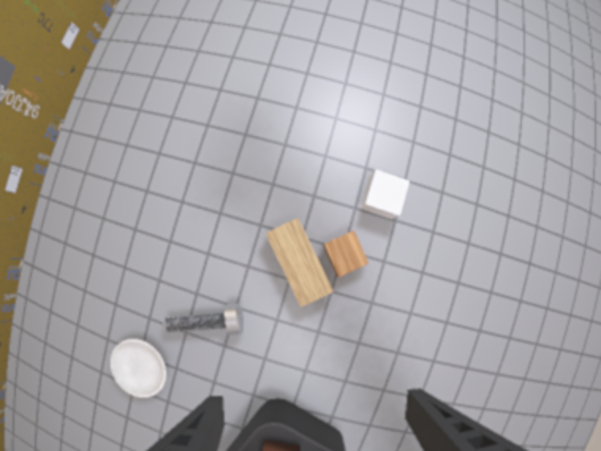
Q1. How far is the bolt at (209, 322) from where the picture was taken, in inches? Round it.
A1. 16 inches

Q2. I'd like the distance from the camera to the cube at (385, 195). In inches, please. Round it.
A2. 16 inches

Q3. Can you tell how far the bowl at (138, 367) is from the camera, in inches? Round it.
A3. 17 inches

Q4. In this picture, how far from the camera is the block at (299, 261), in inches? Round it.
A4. 16 inches

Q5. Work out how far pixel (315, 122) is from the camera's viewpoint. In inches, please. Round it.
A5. 18 inches

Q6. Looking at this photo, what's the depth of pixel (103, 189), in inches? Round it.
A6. 18 inches

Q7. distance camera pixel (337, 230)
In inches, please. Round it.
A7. 18 inches

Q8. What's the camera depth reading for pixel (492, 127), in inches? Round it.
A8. 18 inches

